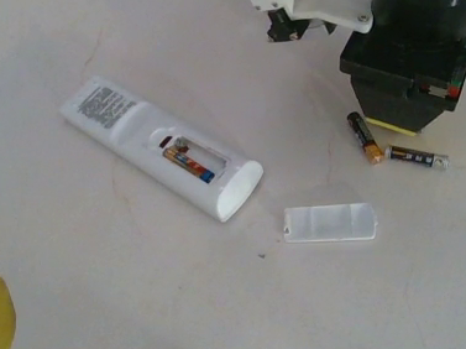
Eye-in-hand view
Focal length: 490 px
Would you disagree or agree with calling it a mistake to say the remote control is right of the gripper from the camera's view?
=> agree
Does moving the remote control to the image centre require decreasing its x-coordinate?
=> no
